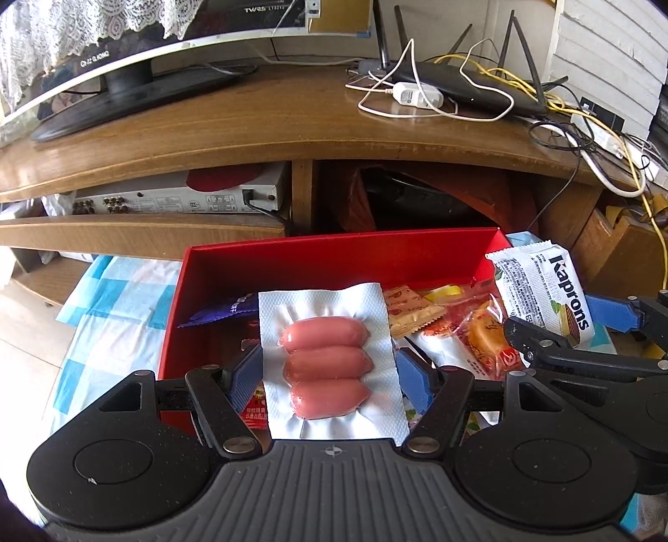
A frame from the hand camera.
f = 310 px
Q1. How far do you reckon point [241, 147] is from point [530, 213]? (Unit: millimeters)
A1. approx. 448mm

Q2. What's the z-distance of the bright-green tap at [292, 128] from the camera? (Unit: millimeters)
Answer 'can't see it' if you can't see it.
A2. can't see it

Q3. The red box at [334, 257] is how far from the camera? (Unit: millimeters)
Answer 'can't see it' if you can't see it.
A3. approx. 258mm

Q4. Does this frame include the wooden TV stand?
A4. yes

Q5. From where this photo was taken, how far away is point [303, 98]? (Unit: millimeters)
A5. approx. 319mm

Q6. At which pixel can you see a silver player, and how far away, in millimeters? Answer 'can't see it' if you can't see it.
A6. [175, 196], 311mm

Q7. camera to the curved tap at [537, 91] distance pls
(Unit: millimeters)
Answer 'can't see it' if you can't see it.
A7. can't see it

